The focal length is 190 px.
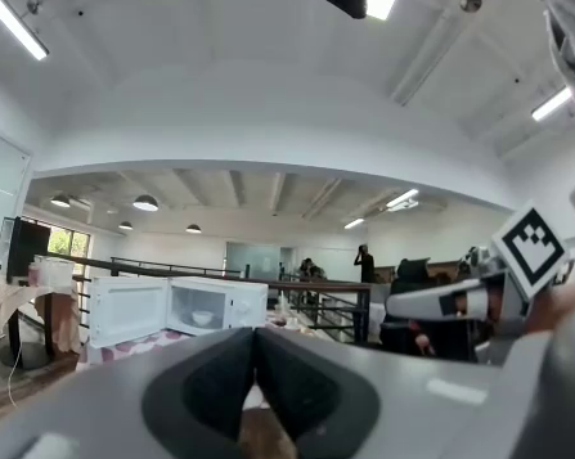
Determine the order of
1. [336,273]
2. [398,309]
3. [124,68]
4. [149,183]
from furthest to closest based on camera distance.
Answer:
[336,273]
[149,183]
[124,68]
[398,309]

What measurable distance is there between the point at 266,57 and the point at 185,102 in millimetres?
1207

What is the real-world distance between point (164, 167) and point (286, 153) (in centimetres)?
135.4

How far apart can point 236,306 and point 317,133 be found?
76.41 inches

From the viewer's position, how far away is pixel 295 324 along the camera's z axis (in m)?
0.98

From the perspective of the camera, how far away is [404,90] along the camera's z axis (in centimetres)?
206.8

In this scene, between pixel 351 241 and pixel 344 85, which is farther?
pixel 351 241

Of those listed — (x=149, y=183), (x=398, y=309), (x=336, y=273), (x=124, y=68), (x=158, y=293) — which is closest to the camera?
(x=398, y=309)

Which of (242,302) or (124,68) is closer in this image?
(242,302)

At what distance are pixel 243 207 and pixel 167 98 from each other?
4.17 meters

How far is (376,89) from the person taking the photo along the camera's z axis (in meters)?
2.27

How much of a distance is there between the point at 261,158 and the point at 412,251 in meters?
5.19

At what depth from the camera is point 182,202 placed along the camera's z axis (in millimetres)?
5447

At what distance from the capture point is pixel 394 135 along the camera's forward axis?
218.6 centimetres

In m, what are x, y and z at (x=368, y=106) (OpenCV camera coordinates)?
(1.067, -1.524, 2.197)

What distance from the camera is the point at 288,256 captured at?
6.09 metres

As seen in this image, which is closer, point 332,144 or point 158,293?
point 158,293

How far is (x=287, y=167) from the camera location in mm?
1939

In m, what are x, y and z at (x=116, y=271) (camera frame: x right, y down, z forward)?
(-1.748, 0.456, 1.504)

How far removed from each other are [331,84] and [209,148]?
1746mm

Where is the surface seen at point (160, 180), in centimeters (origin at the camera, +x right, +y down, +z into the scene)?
(-349.9, -140.5, 457.8)

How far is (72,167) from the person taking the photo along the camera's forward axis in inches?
59.30

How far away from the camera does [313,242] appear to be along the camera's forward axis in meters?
6.11
